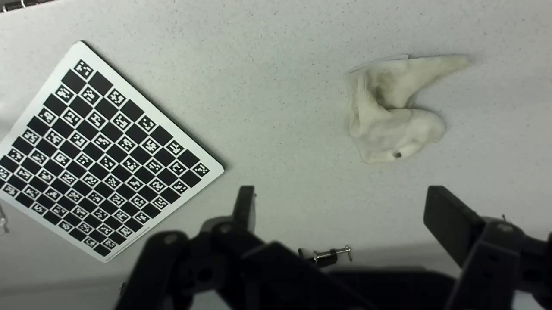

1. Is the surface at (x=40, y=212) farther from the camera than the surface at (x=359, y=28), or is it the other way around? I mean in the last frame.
surface at (x=40, y=212)
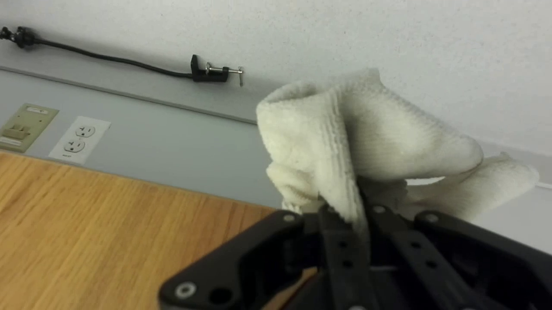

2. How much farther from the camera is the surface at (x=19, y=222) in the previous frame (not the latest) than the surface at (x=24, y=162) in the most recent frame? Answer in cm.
51.2
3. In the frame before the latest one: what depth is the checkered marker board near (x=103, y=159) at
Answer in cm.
58.6
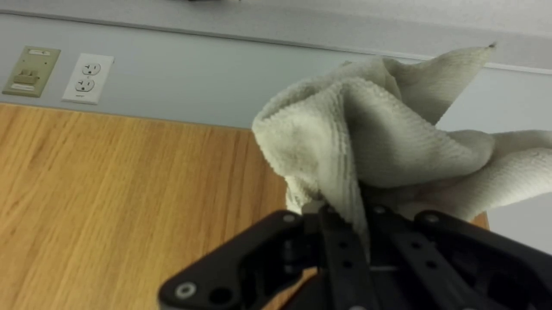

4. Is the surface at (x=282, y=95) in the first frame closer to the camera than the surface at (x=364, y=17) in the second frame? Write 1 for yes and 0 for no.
1
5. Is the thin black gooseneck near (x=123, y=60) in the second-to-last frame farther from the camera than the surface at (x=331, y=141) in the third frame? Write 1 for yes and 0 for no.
1
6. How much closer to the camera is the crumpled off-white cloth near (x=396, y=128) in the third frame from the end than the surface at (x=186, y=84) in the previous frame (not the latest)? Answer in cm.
23.0
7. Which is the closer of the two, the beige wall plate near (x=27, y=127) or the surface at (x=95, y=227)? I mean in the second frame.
surface at (x=95, y=227)
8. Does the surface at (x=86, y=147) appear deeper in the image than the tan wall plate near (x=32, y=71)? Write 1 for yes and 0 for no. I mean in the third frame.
0
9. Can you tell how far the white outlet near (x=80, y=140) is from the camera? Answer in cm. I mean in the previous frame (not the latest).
63.7
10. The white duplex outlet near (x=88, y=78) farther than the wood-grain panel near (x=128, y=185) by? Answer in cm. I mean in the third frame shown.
45.7
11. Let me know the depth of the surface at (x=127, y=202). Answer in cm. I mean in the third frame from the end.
63.7
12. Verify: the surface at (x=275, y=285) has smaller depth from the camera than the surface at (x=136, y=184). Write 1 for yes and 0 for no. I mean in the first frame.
1
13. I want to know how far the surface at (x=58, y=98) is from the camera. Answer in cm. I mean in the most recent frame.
61.7
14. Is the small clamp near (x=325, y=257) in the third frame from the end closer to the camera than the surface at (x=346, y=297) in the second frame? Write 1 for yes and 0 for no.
0
